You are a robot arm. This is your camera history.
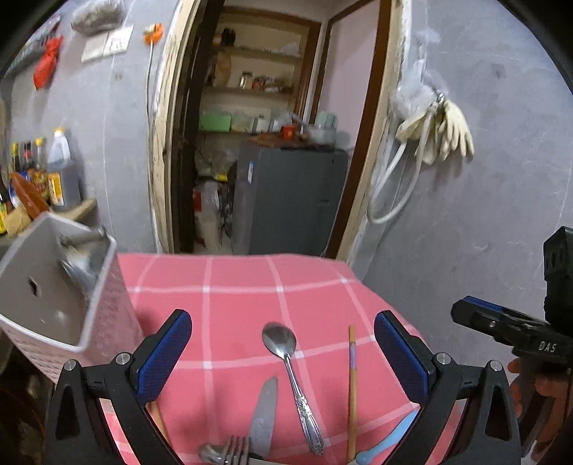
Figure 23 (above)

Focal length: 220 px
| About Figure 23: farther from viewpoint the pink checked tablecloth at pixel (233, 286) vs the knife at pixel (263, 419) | the pink checked tablecloth |
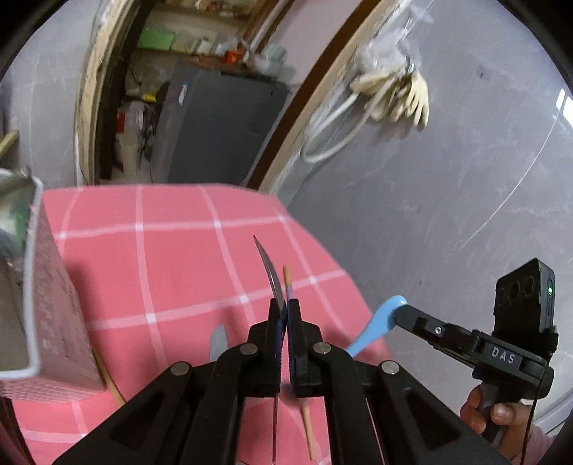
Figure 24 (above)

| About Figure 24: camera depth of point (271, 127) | 1.051m |
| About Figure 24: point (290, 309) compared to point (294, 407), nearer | point (290, 309) |
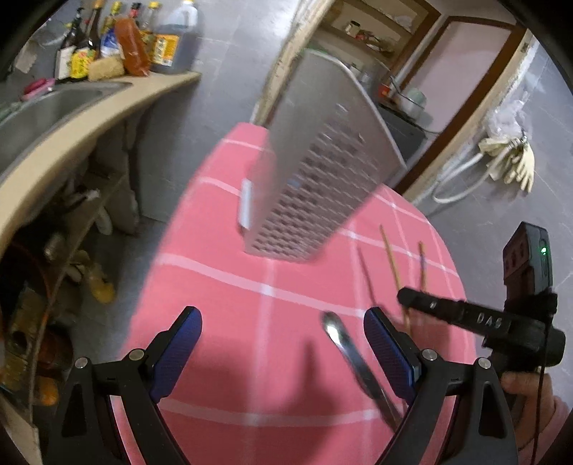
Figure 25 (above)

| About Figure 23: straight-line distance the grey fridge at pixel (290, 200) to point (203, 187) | 0.753m |
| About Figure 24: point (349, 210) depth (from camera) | 0.760m |
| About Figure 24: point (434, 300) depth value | 0.552m |
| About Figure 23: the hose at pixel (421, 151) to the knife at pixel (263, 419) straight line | 0.738m |
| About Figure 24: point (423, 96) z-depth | 0.441m |
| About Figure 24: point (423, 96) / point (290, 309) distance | 0.723m |
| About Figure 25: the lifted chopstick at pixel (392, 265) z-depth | 0.274m |
